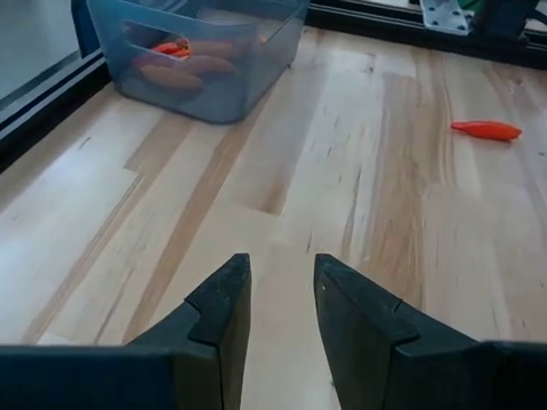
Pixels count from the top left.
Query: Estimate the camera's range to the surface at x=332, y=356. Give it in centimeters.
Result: 9.0
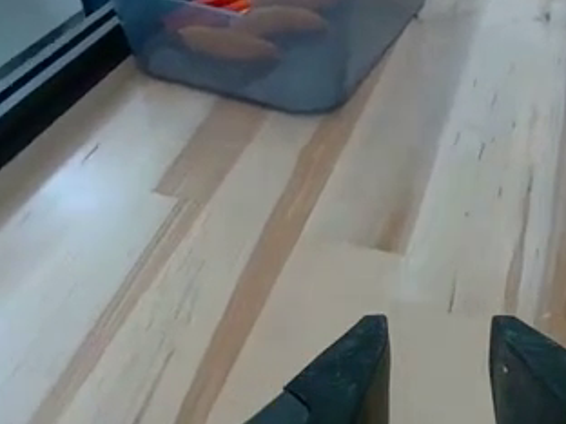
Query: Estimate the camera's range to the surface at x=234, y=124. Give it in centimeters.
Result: 30.2
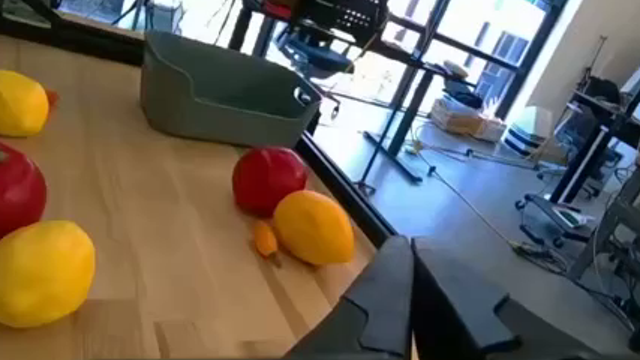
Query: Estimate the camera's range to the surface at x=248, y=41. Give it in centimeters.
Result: 361.7
